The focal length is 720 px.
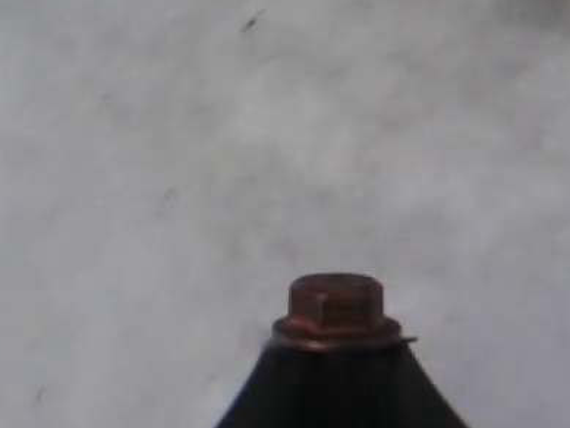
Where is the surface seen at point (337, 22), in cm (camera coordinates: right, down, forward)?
(1.8, -6.5, 24.4)

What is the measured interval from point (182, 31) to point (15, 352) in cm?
11.1

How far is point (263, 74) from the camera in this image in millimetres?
238

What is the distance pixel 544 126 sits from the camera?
0.244m

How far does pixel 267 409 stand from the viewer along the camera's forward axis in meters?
0.092

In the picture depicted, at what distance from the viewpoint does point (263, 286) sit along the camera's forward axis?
0.227 m

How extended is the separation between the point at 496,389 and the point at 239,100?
0.406ft

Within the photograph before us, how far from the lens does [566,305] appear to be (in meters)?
0.235

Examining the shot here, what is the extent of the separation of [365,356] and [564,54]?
0.186m

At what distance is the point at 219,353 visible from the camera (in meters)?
0.222

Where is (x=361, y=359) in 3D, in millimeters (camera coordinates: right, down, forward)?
(11, 21, 103)

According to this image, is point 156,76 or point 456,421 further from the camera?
point 156,76

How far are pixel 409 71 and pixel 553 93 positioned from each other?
0.051m

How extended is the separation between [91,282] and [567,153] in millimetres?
161

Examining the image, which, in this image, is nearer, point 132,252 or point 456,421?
point 456,421

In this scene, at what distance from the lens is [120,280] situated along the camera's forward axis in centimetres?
22.3

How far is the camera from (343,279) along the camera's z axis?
0.113m

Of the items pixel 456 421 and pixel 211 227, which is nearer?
pixel 456 421

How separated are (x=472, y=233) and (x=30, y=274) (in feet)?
0.453

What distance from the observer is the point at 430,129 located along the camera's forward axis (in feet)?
0.789

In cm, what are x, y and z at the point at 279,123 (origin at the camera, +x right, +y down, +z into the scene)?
(-0.2, -3.0, 23.6)
